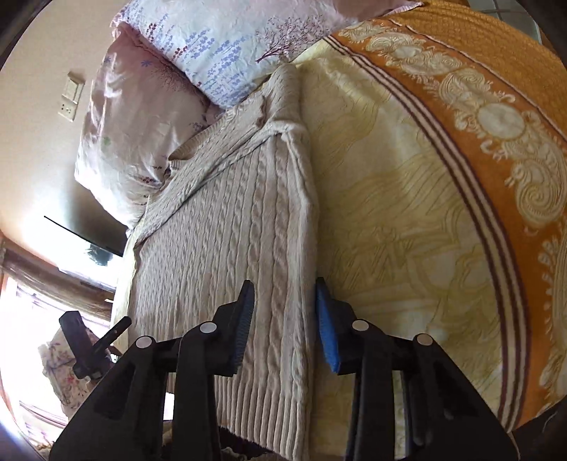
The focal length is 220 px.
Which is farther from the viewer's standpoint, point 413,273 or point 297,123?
point 297,123

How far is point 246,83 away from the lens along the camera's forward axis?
0.32 meters

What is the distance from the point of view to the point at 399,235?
103 mm

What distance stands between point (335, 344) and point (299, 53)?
39.6cm

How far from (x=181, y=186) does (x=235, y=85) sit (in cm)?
20.7

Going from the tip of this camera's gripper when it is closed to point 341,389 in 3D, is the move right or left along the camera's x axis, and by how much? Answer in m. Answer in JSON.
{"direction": "right", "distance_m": 0.028}

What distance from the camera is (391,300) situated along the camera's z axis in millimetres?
93

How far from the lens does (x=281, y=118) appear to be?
193 millimetres

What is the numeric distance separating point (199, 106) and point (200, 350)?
465 millimetres

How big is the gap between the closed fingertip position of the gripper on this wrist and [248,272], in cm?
3.5

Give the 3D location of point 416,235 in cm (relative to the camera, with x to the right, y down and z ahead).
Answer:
(6.8, 0.3, 9.7)

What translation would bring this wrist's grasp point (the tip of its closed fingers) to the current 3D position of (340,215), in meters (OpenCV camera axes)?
(0.035, -0.045, 0.004)

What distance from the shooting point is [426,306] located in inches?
3.17

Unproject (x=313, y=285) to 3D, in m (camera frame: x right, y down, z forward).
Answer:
(0.016, 0.030, 0.113)

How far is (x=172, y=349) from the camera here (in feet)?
0.22

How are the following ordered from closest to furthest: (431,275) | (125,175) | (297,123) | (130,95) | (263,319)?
(431,275) < (263,319) < (297,123) < (130,95) < (125,175)

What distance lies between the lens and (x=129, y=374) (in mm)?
49

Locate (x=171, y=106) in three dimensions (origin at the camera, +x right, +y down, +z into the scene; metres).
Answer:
(-0.227, -0.250, 0.348)

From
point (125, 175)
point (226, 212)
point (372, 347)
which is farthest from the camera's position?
point (125, 175)

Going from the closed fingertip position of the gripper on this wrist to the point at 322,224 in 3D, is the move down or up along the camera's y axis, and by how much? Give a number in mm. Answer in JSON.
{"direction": "up", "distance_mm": 40}

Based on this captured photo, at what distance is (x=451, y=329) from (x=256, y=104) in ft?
0.99

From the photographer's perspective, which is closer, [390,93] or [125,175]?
[390,93]

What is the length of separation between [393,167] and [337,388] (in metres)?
0.13

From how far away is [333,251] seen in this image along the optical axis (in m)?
0.13

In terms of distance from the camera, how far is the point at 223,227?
198 millimetres

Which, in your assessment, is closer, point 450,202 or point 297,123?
point 450,202

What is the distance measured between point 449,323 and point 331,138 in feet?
0.51
